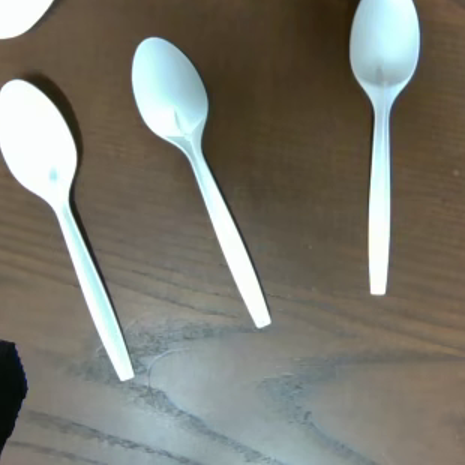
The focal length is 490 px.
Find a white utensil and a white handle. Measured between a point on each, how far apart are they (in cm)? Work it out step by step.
White utensil: at (168, 84), depth ≈ 26.2 cm
White handle: at (92, 284), depth ≈ 26.3 cm
Offset in the image plane ≈ 11.5 cm
Depth offset = 26.3 − 26.2 = 0.1 cm
Total distance = √(offset in the image plane² + depth offset²) = √(11.5² + 0.1²) = 11.5 cm
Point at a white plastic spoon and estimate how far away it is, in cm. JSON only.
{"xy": [384, 32], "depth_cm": 25.8}
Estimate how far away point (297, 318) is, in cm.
26.5
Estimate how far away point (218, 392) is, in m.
0.264
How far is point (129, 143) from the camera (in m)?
0.267
